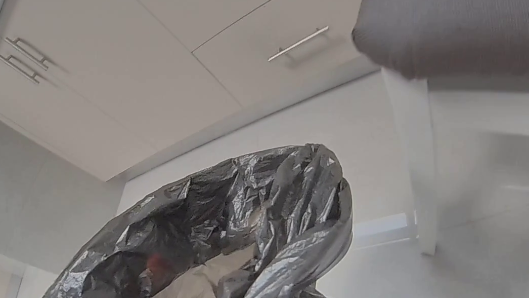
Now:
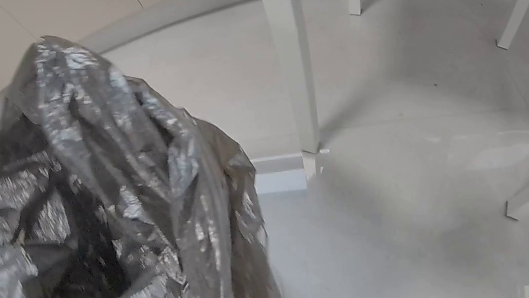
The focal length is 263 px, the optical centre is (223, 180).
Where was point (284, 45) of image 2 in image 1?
[423, 207]
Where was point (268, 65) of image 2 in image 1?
[377, 163]
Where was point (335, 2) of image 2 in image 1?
hidden
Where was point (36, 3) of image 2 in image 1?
[140, 112]
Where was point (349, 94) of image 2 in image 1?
[458, 190]
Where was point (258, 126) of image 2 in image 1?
[377, 231]
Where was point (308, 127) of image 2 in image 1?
[431, 245]
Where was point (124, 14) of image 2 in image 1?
[226, 116]
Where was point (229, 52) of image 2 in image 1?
[335, 150]
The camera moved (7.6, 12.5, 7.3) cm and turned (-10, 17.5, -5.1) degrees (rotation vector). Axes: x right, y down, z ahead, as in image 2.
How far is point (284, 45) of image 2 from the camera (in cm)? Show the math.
In image 1: (423, 207)
Lens distortion: too large to triangulate
Depth by eye ≈ 22.9 cm
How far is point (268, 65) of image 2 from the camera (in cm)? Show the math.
In image 1: (377, 163)
Lens distortion: too large to triangulate
Depth by eye ≈ 51.0 cm
